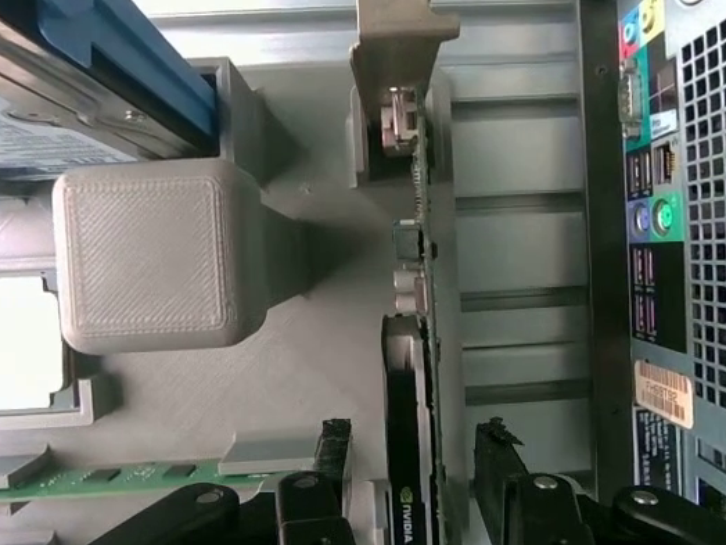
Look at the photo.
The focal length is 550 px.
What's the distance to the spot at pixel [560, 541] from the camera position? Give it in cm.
8.3 cm or so.

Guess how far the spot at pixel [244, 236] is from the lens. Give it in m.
It's about 0.085 m away.

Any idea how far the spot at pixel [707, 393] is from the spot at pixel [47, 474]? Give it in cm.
It's about 23.7 cm.

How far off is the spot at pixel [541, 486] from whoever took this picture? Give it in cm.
It's 10.1 cm away.

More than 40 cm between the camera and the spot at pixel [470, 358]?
no

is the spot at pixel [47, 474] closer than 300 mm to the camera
yes

